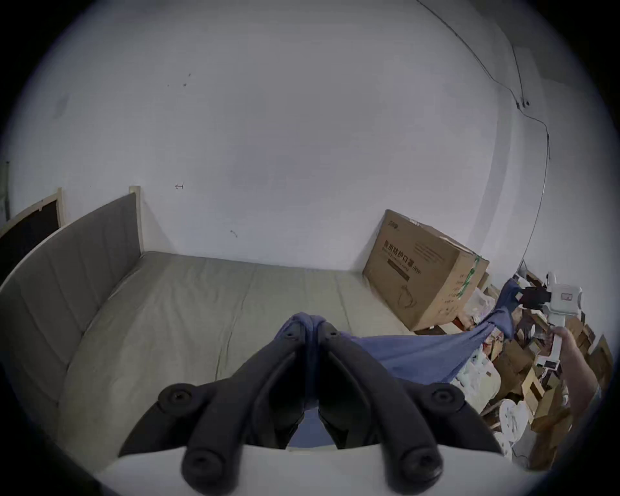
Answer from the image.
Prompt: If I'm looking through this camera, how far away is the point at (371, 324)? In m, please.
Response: It's 0.820 m away.

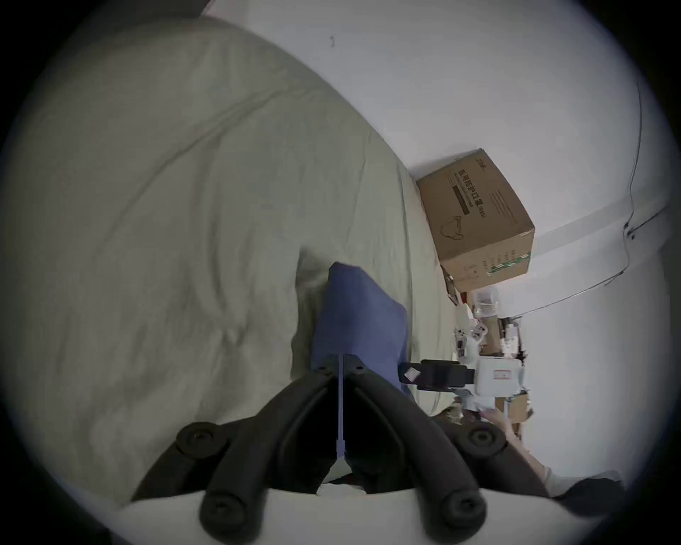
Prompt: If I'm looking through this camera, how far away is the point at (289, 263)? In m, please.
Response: It's 0.206 m away.

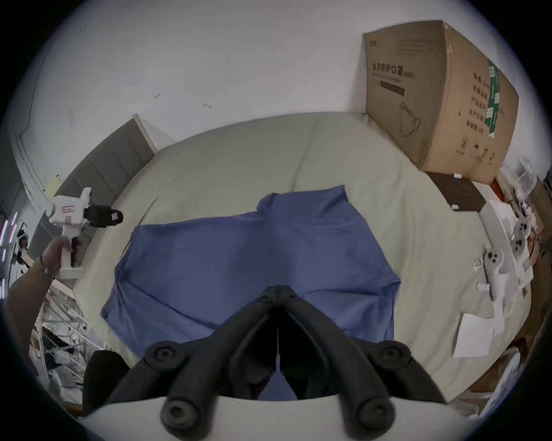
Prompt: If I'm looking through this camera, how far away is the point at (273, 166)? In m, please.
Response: It's 0.456 m away.

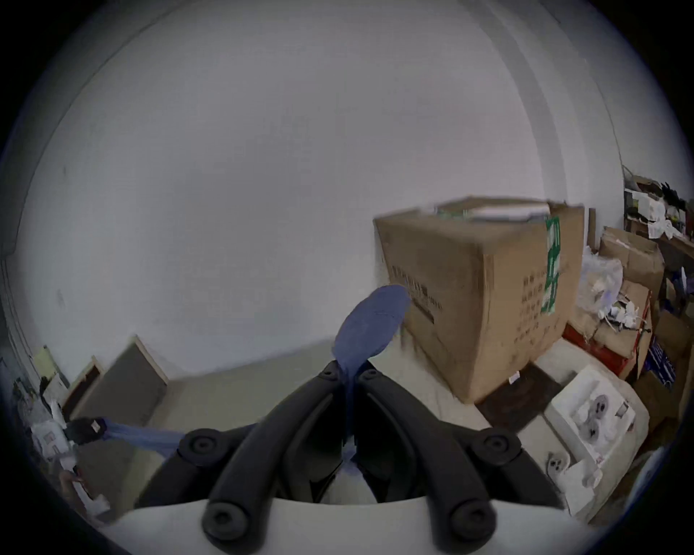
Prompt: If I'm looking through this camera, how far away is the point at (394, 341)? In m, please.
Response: It's 0.824 m away.

